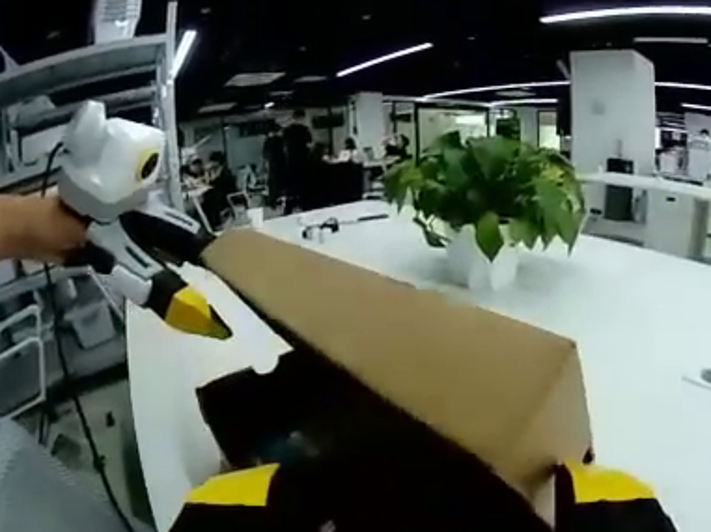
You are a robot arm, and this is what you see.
farther of point 439,116 and point 234,462:
point 439,116
point 247,150 distance from point 613,325 (feet):
21.1
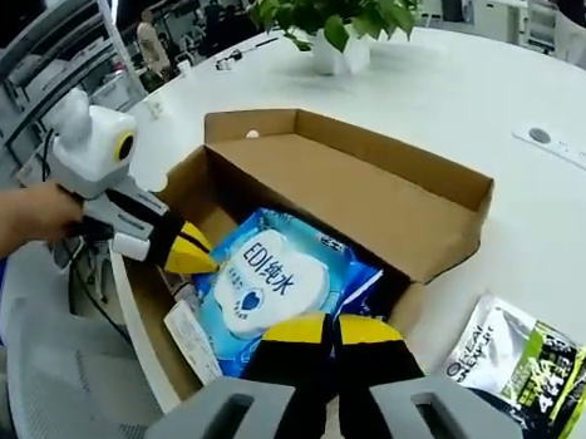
farther of point 387,109 and point 464,182:
point 387,109
point 304,54 distance from point 441,287 (feet):
2.7
